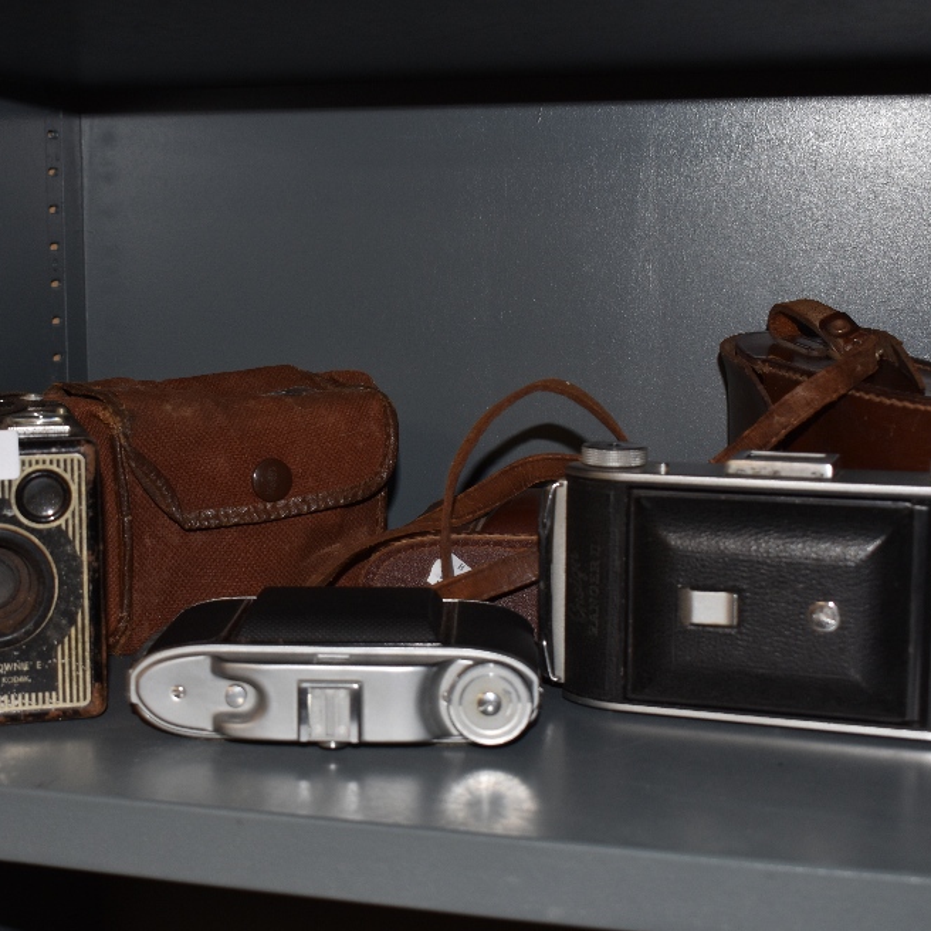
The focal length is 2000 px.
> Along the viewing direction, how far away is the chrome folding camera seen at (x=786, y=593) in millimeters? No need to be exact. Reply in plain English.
The camera is 620 mm from the chrome folding camera seen at (x=786, y=593).
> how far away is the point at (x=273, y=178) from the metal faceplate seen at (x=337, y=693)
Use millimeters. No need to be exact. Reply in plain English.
It comes to 340 mm.
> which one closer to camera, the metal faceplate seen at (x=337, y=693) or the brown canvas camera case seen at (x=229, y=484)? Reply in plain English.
The metal faceplate is the nearer one.
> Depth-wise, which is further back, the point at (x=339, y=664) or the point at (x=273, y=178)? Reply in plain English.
The point at (x=273, y=178) is farther.
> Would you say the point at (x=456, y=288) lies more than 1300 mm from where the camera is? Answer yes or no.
no
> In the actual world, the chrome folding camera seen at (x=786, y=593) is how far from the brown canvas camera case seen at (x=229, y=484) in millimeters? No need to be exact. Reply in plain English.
It comes to 224 mm.
